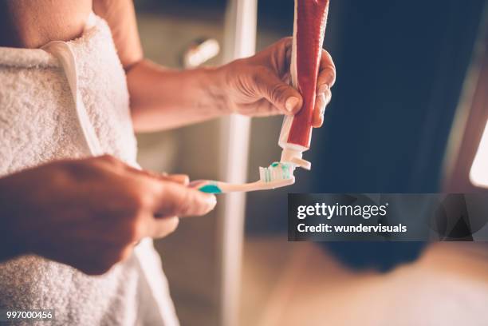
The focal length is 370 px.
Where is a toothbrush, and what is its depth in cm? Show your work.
Pixel: (262, 184)
Endpoints: (190, 186), (293, 174)
Span in the image = √((293 - 190)² + (186 - 174)²) = 104 px
Real span ≈ 8.5 cm
Distance from the camera = focal length · real span / span in the image = 370 · 8.5 / 104 = 30.2 cm
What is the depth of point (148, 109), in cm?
40.0
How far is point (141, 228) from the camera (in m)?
0.229
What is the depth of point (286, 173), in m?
0.302
